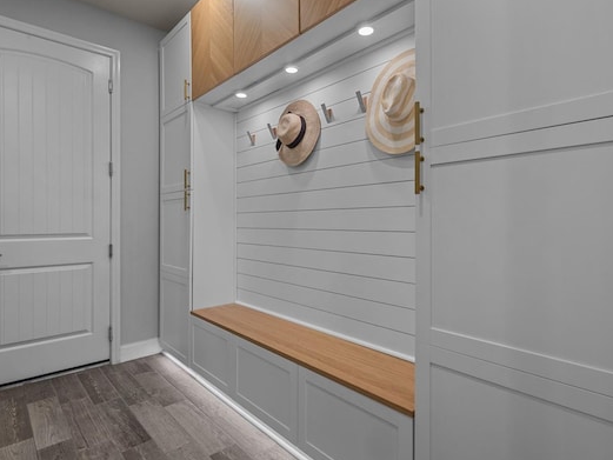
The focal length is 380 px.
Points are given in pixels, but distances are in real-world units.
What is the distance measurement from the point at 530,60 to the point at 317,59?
1.29 meters

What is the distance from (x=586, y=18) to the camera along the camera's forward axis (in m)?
0.91

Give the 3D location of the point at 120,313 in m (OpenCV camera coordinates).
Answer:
(-1.49, 0.67, 3.12)

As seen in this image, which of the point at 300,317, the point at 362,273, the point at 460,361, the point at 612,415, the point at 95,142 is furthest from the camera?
the point at 95,142

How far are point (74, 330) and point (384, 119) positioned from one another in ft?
8.88

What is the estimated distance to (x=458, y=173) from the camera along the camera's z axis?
118 centimetres

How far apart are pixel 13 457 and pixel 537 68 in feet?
8.99

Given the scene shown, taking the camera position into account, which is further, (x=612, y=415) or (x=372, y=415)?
(x=372, y=415)

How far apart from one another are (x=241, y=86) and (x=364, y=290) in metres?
1.56

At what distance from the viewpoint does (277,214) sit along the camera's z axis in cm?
260

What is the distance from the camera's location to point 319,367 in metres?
1.72

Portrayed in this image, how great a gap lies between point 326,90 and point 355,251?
97 centimetres

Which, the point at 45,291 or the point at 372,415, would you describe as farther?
the point at 45,291

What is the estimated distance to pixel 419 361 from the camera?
1.31m

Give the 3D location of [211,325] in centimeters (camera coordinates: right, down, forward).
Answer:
(-62, 62, 253)

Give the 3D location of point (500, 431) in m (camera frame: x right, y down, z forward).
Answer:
(0.56, 0.58, 1.09)

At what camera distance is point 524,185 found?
3.37 ft

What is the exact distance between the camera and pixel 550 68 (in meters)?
0.98

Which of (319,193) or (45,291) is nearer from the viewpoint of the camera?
(319,193)

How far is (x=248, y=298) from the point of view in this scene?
2901 millimetres

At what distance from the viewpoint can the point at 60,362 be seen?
2873 millimetres

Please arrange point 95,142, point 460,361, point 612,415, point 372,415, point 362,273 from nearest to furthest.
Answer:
point 612,415
point 460,361
point 372,415
point 362,273
point 95,142

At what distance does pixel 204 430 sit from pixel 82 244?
1712mm
